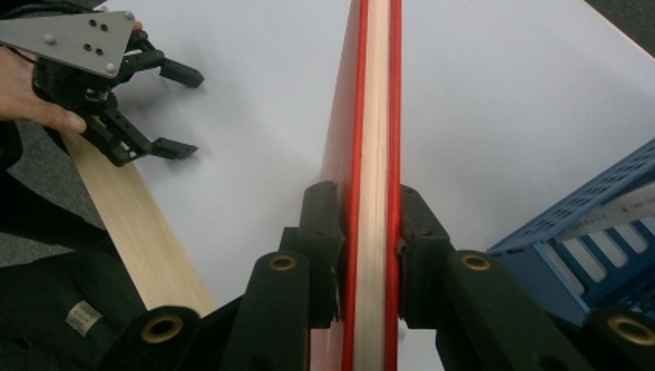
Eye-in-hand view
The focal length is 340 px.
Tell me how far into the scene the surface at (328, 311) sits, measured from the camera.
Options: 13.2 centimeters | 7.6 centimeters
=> 7.6 centimeters
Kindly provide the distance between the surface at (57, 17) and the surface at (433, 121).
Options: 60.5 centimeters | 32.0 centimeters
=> 32.0 centimeters
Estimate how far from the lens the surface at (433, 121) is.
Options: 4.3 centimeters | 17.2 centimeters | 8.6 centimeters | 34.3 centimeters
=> 34.3 centimeters
